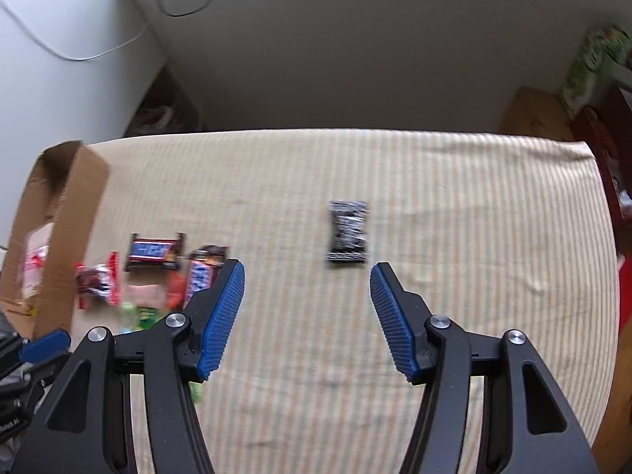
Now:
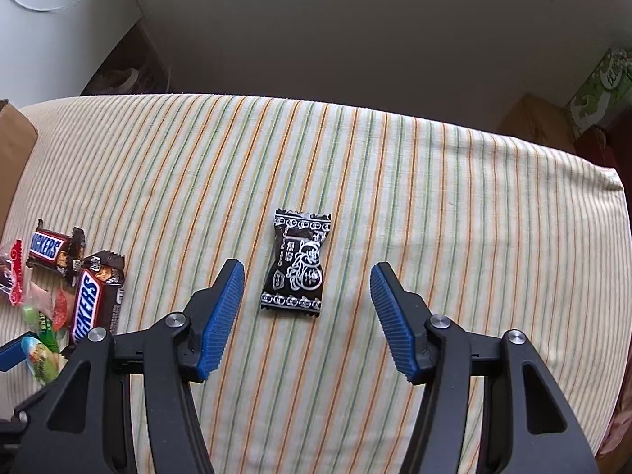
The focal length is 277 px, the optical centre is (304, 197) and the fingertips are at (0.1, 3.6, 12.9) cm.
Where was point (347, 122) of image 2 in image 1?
[368, 141]
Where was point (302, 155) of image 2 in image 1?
[342, 166]
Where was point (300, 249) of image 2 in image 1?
[350, 223]
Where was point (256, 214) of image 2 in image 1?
[318, 206]
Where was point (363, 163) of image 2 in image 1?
[382, 166]
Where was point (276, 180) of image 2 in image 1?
[327, 183]
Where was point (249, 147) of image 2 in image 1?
[306, 165]
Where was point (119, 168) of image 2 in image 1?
[206, 188]
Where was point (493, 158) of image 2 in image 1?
[470, 152]
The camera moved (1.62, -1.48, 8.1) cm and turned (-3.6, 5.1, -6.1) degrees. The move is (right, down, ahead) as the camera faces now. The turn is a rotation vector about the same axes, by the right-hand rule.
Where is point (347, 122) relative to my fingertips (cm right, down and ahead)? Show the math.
In image 1: (368, 141)
Lens distortion: small
Without the rotation = (368, 141) rotated by (3.6, -5.1, 6.1) degrees = (350, 130)
Disparity in y = 130 − 122 = 8 px, too small to triangulate
Depth by eye ≈ 15.9 cm
Right of the camera ≈ 2.6 cm
Down from the camera ≈ -4.4 cm
Offset = (right, down, depth) − fingertips = (2.6, -4.4, 15.9) − (0.1, 3.6, 12.9) = (2.5, -8.0, 3.0) cm
Is that point where the fingertips would close? no
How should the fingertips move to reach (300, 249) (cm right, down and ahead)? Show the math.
In image 1: (350, 223)
Lens distortion: small
Without the rotation = (350, 223) rotated by (3.6, -5.1, 6.1) degrees = (323, 209)
Disparity in y = 209 − 249 = -40 px
Pixels from centre = 209 − 197 = 12 px
Depth = (focal length × move down − pixels from centre × move ahead) / disparity = (277 × (-1.48) − 12 × 8.1) / (-40) = (-409.96 − 97.2) / (-40) = -507.16 / (-40) = 12.7 cm
Right of the camera = (x − centre x) × depth / focal length = (300 − 304) × 12.7 / 277 = -0.2 cm
Down from the camera = (y − centre y) × depth / focal length = (249 − 197) × 12.7 / 277 = 2.4 cm
Offset = (right, down, depth) − fingertips = (-0.2, 2.4, 12.7) − (0.1, 3.6, 12.9) = (-0.3, -1.2, -0.2) cm
Is that point where the fingertips would close? maybe
